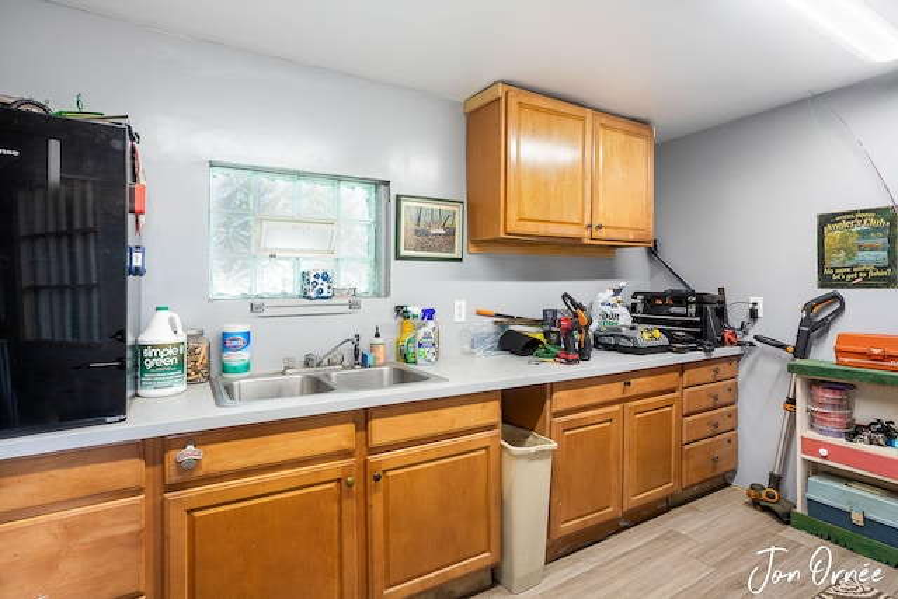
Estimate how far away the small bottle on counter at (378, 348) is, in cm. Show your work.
Endpoints: (377, 325), (378, 365)
Real span ≈ 19.1 cm
Span in pixels = sqrt((378 - 377)^2 + (365 - 325)^2) = 40 px
Focal length ≈ 460 px
Depth = focal length * real span / span in pixels = 460 * 19.1 / 40 = 219.7 cm
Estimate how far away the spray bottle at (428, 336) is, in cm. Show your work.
Endpoints: (427, 307), (427, 364)
Real span ≈ 28.3 cm
Span in pixels = 364 - 307 = 57 px
Depth = focal length * real span / span in pixels = 460 * 28.3 / 57 = 228.4 cm
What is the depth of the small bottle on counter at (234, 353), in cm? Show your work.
Endpoints: (235, 324), (235, 376)
Real span ≈ 21.1 cm
Span in pixels = 376 - 324 = 52 px
Depth = focal length * real span / span in pixels = 460 * 21.1 / 52 = 186.7 cm
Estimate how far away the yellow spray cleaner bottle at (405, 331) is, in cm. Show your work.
Endpoints: (406, 306), (405, 363)
Real span ≈ 28.7 cm
Span in pixels = sqrt((406 - 405)^2 + (363 - 306)^2) = 57 px
Depth = focal length * real span / span in pixels = 460 * 28.7 / 57 = 231.6 cm
